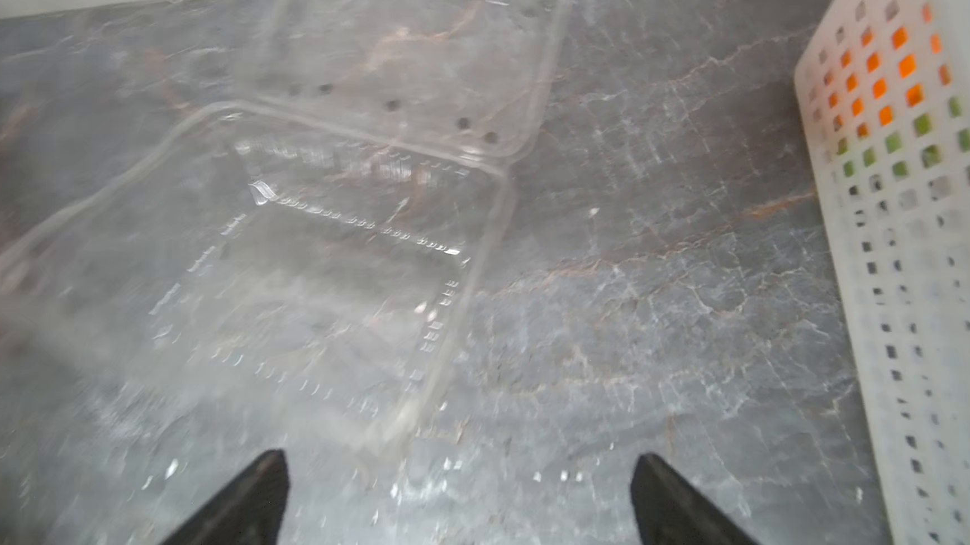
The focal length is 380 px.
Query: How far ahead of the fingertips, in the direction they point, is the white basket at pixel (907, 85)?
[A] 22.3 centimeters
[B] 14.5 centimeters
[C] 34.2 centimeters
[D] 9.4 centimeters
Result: [D] 9.4 centimeters
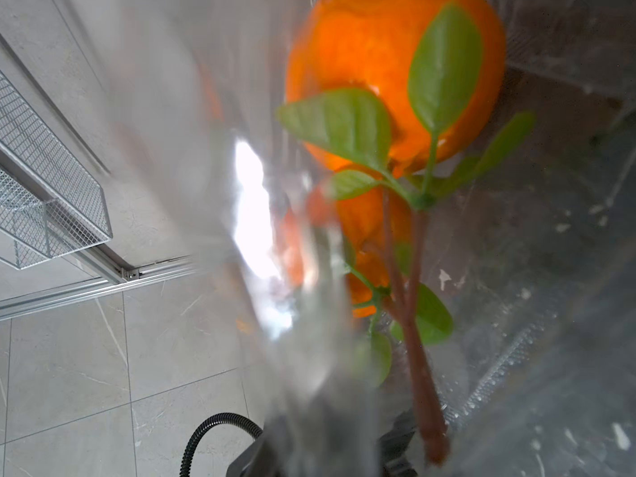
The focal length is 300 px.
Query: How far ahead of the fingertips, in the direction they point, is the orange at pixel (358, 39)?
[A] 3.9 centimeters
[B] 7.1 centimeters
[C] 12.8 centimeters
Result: [A] 3.9 centimeters
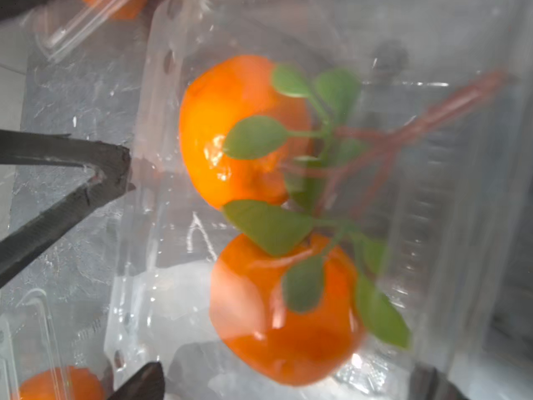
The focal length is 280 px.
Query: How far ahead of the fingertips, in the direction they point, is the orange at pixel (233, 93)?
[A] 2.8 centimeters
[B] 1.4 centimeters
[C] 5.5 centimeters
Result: [C] 5.5 centimeters
